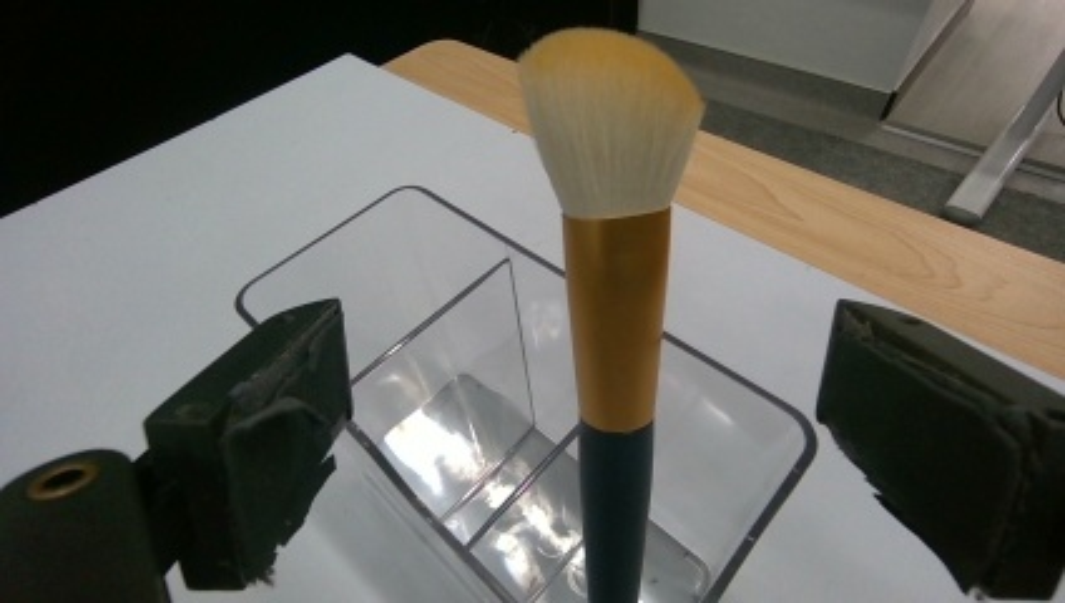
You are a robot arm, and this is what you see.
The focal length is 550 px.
| the gold ferrule at pixel (616,247) breadth | 2 cm. |
| lens-to-makeup brush at pixel (611,96) distance | 9 cm. |
| the gold ferrule at pixel (616,247) depth | 10 cm. |
